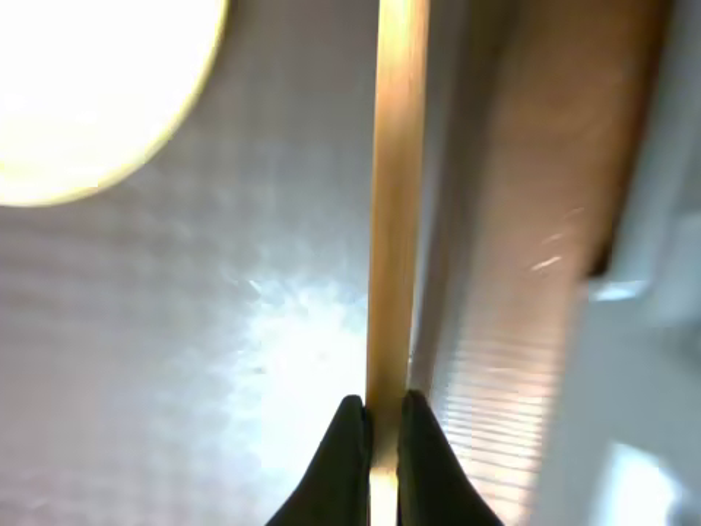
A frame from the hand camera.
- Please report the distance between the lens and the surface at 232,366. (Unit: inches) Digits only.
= 8.3
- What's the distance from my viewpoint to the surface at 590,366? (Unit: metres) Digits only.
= 0.186
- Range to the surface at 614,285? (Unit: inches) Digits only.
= 7.0
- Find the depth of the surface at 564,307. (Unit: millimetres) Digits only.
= 183
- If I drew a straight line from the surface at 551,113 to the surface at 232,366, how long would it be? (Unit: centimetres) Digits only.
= 16.5
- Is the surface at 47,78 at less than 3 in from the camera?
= No
